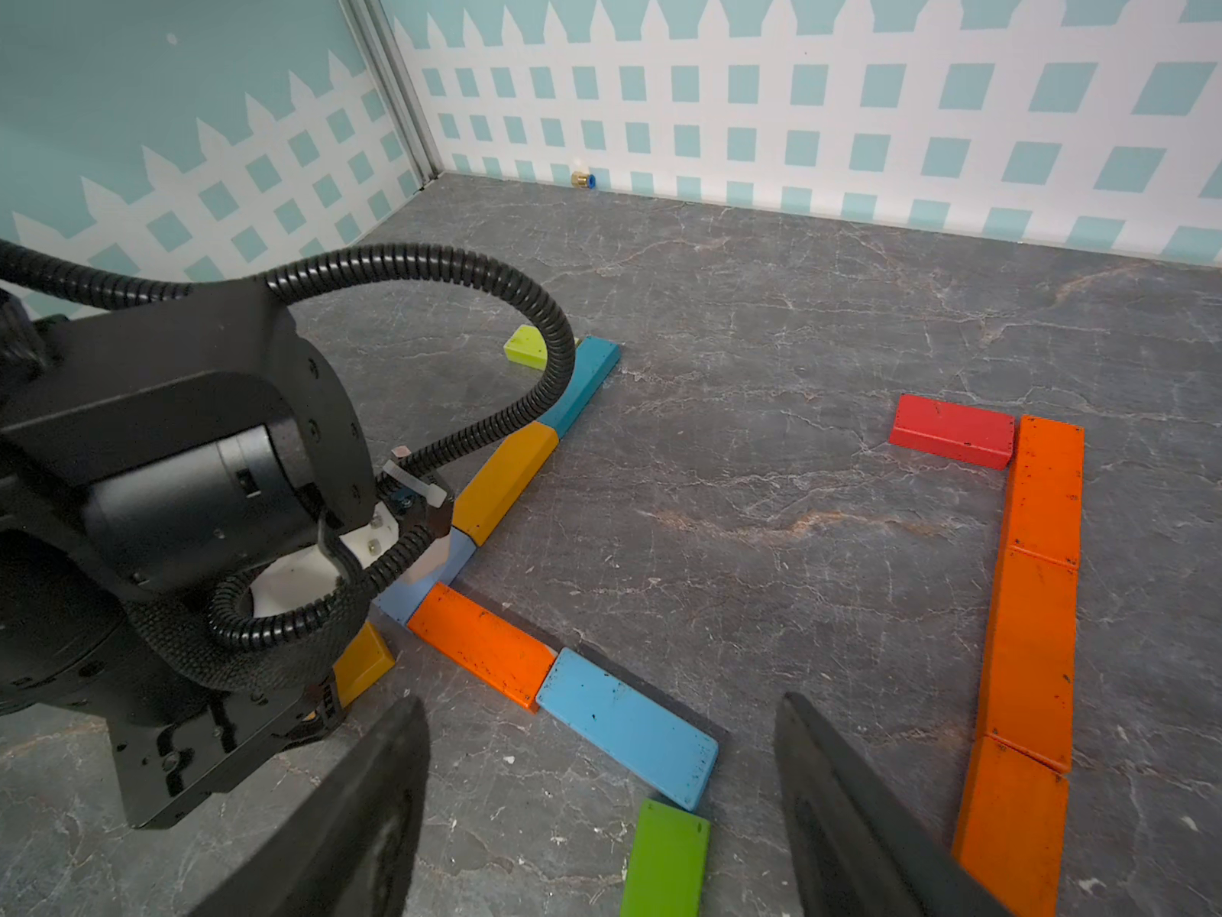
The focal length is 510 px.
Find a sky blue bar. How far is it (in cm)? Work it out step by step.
Location: (586, 698)
Endpoints: (546, 678), (707, 779)
Size in the image = sqrt((707 - 546)^2 + (779 - 678)^2) = 190 px
Physical size ≈ 8.7 cm
Depth = focal length * physical size / size in the image = 510 * 8.7 / 190 = 23.4 cm
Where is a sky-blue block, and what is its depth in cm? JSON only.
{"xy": [398, 609], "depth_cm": 30.1}
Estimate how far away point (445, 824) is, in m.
0.244
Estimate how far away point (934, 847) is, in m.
0.061
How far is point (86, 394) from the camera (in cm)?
11.3
